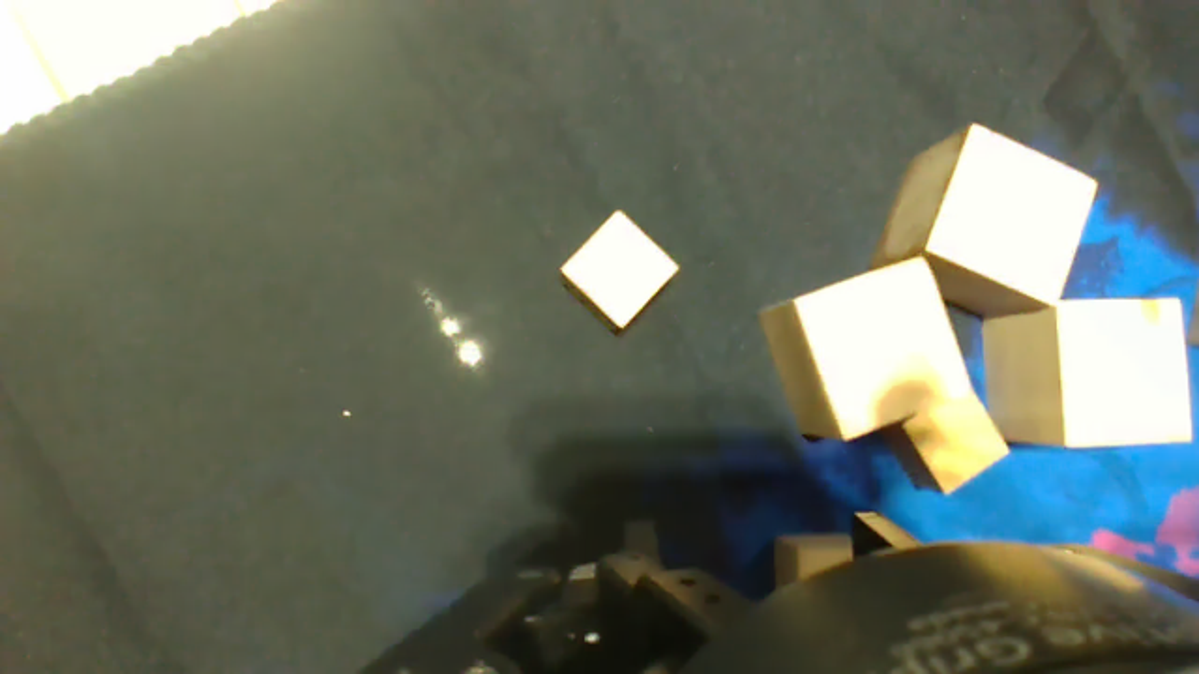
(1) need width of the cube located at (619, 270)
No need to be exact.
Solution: Roughly 3 centimeters.
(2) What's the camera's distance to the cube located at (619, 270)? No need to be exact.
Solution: Roughly 31 centimeters.
